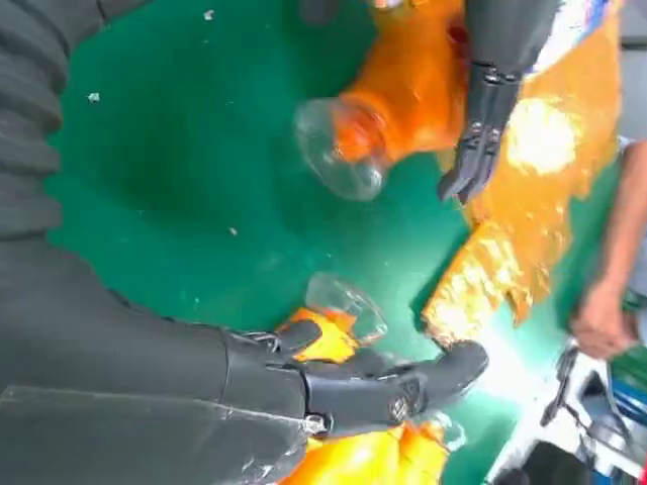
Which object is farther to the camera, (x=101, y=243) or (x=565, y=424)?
(x=565, y=424)

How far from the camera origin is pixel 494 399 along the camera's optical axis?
536 mm

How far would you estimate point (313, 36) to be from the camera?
238mm

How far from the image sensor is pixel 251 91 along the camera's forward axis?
22.8 cm

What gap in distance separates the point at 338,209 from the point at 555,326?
0.46 meters

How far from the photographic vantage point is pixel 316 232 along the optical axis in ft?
0.93

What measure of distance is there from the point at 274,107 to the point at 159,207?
7.9 centimetres

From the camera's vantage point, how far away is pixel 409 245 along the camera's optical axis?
0.34 m

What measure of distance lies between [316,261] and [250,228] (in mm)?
56

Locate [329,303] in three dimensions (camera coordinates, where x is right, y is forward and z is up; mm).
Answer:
(4, 300, -42)

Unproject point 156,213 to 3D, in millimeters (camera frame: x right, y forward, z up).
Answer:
(-81, 221, 14)

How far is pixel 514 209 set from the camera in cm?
41.8

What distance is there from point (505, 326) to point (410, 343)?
16.6 cm

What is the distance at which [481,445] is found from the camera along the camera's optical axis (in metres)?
0.56

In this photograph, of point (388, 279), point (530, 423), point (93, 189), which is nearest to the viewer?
point (93, 189)

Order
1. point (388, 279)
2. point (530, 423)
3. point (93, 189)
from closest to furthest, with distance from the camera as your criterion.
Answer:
point (93, 189)
point (388, 279)
point (530, 423)

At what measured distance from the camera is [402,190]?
318mm

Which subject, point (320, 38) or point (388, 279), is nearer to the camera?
point (320, 38)

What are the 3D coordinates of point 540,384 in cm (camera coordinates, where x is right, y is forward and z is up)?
(32.3, 62.2, -21.2)

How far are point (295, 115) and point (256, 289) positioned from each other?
0.10 m

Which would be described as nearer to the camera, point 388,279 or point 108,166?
point 108,166

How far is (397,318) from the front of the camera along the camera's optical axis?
361mm

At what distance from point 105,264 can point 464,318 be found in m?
0.32
